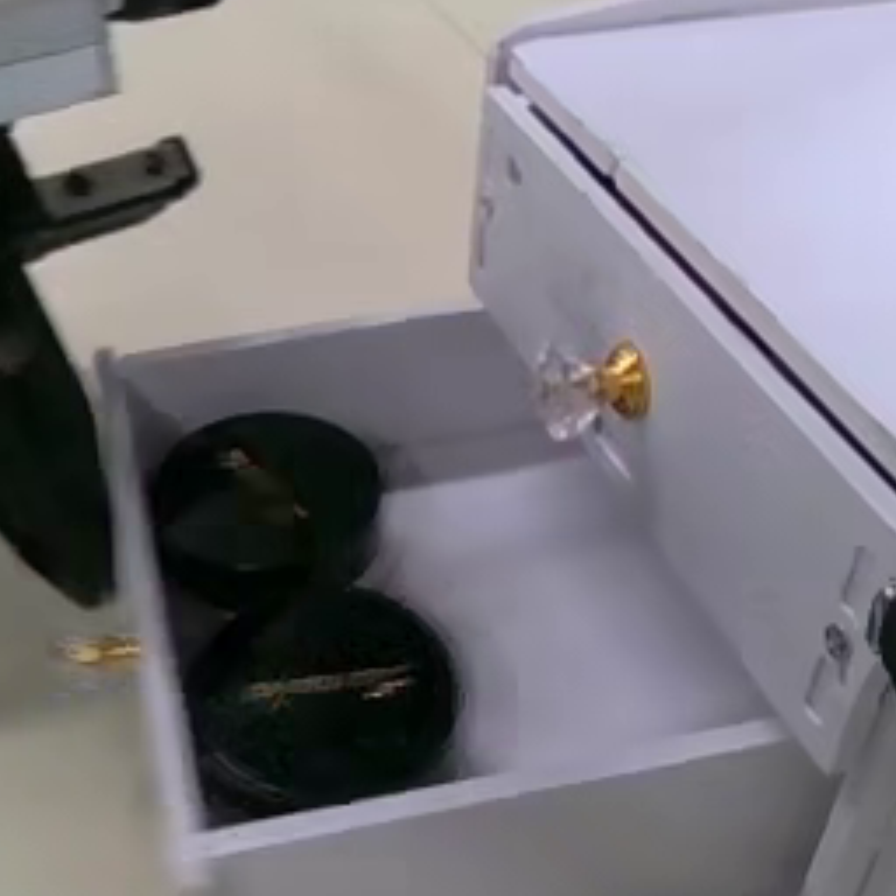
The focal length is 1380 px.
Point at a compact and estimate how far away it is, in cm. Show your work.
Pixel: (267, 498)
Edges: (152, 512), (376, 512)
Apparent size = 376 - 152 = 224 px
Real size ~ 4.9 cm
Depth = focal length * real size / apparent size = 1380 * 4.9 / 224 = 30.2 cm
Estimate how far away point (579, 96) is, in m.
0.269
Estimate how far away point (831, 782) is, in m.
0.237
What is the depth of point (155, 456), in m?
0.327
